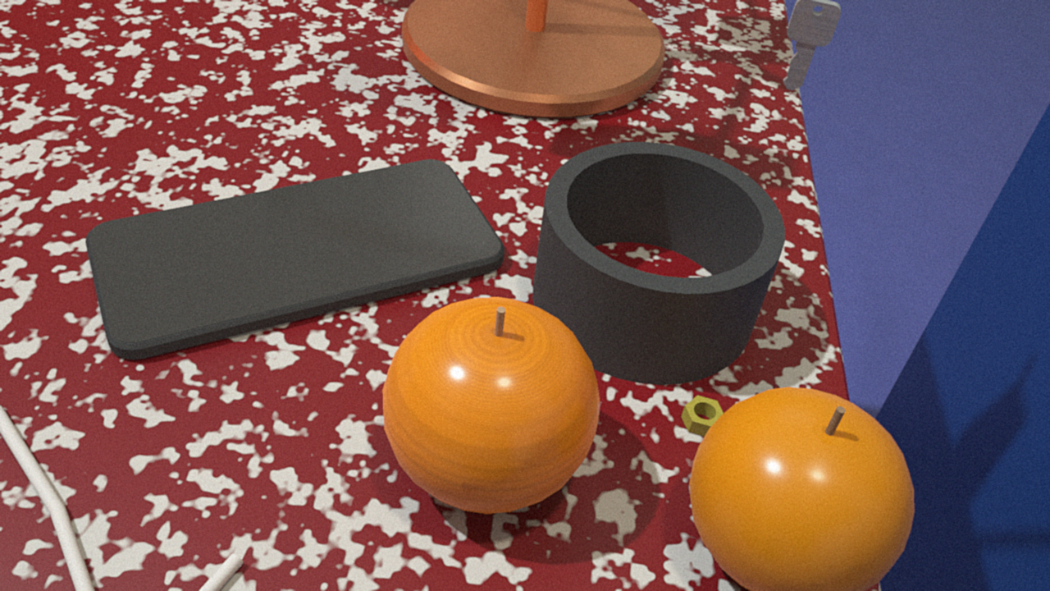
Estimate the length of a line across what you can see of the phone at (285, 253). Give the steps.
Actual size ~ 15.8 cm
Edges: (96, 295), (481, 211)
Size in the image = sqrt((481 - 96)**2 + (295 - 211)**2) = 394 px
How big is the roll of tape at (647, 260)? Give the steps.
Actual size ~ 8.7 cm
Edges: (541, 225), (763, 299)
Size in the image = sqrt((763 - 541)**2 + (299 - 225)**2) = 234 px
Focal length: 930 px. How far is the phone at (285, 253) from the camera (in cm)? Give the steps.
Depth = focal length * actual size / size in the image = 930 * 15.8 / 394 = 37.3 cm
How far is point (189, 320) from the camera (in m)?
0.346
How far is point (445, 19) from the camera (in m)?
0.523
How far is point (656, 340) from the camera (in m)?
0.339
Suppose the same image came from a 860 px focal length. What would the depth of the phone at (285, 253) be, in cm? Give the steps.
Depth = focal length * actual size / size in the image = 860 * 15.8 / 394 = 34.5 cm
